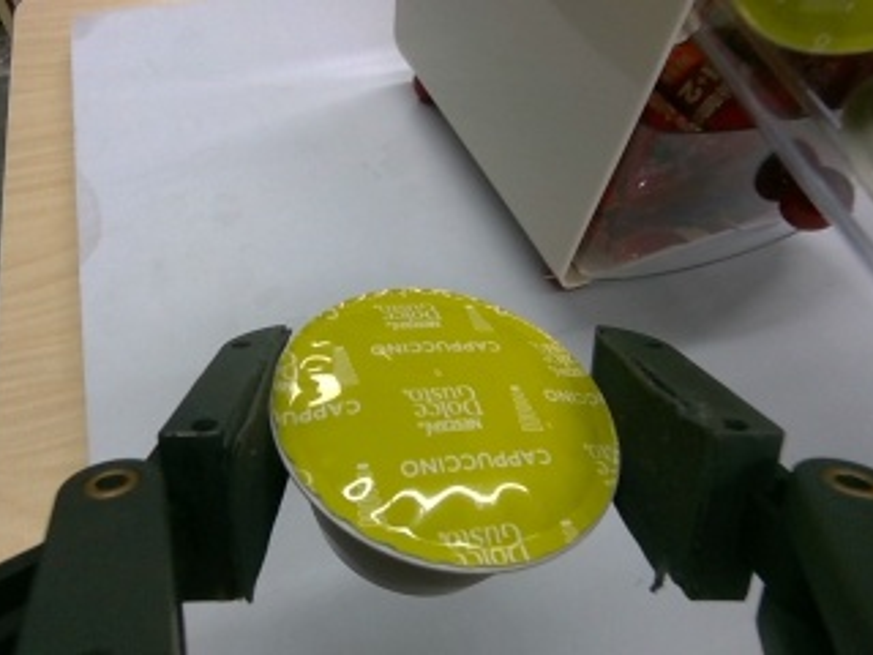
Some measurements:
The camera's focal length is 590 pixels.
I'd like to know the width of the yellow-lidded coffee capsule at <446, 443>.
5.0 cm.
